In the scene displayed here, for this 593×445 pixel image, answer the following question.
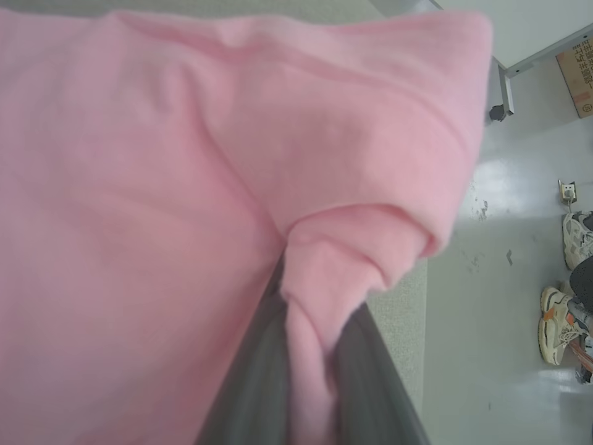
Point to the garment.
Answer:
[91,216]

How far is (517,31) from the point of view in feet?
3.055

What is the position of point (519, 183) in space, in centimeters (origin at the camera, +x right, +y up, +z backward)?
(79.5, 13.7, -105.8)

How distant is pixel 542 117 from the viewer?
129.1 cm

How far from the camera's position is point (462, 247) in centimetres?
85.6

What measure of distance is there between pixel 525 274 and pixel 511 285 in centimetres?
11.3

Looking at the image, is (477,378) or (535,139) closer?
(477,378)

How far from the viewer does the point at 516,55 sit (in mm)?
1019

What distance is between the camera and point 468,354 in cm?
77.8

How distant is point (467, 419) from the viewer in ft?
2.494

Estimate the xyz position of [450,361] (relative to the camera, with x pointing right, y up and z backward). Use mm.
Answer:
(381, -343, -742)

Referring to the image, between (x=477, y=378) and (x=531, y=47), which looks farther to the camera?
(x=531, y=47)

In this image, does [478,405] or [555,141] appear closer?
[478,405]

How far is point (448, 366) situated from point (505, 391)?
0.902 ft

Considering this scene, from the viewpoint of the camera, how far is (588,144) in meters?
1.564

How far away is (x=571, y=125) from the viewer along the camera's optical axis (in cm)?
147.8

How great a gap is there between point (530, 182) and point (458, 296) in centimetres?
65.1

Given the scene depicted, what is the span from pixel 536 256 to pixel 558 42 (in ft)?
2.329
